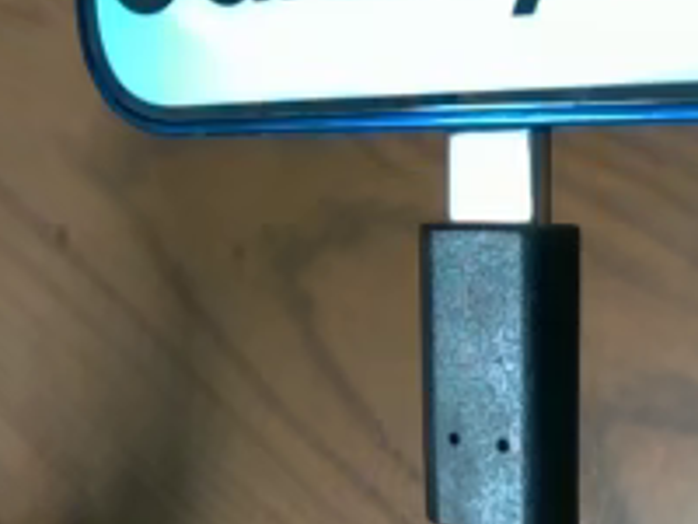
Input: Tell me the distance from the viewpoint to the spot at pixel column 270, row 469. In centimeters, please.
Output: Looks like 33.6 centimeters.
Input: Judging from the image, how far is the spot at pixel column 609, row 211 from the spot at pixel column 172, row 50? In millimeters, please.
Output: That's roughly 189 millimeters.
